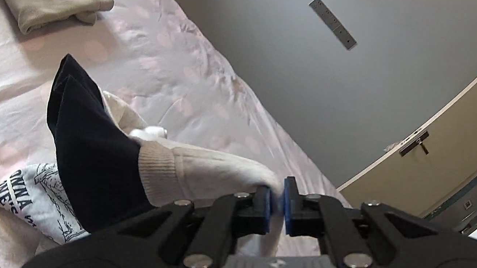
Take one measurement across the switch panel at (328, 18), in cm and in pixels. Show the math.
True size ≈ 43.1 cm
Endpoints: (313, 0), (353, 47)
Size in the image = √((353 - 313)² + (47 - 0)²) = 62 px
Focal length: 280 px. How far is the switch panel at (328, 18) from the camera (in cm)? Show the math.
Depth = focal length × true size / size in the image = 280 × 43.1 / 62 = 194.6 cm
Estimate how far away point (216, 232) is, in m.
0.071
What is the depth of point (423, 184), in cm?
187.6
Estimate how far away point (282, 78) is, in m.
1.943
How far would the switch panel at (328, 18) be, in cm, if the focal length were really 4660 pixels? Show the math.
Depth = focal length × true size / size in the image = 4660 × 43.1 / 62 = 3239.5 cm
